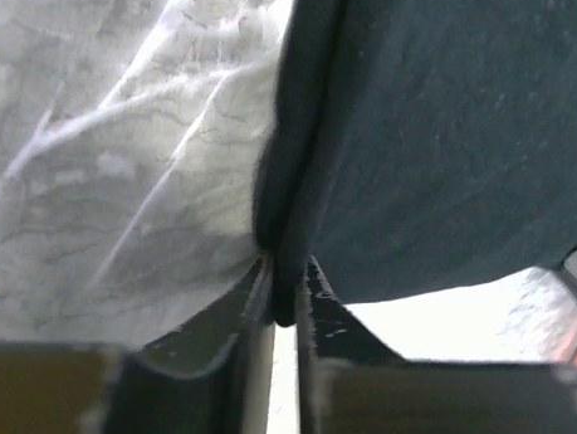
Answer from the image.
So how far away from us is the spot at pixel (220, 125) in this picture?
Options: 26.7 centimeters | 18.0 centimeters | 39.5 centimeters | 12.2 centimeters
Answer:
12.2 centimeters
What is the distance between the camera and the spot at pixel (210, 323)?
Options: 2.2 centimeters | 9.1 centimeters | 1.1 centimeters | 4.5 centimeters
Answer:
9.1 centimeters
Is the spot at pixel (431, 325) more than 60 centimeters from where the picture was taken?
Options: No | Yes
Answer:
No
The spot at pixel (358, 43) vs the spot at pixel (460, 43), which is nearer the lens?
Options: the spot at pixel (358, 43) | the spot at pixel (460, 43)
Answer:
the spot at pixel (358, 43)
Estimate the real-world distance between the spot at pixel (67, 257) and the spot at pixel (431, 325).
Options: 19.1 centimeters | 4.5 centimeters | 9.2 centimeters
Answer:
19.1 centimeters
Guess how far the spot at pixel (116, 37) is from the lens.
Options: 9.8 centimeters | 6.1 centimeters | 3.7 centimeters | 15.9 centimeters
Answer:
9.8 centimeters
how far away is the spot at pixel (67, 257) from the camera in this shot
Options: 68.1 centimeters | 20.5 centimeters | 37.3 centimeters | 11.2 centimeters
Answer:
11.2 centimeters
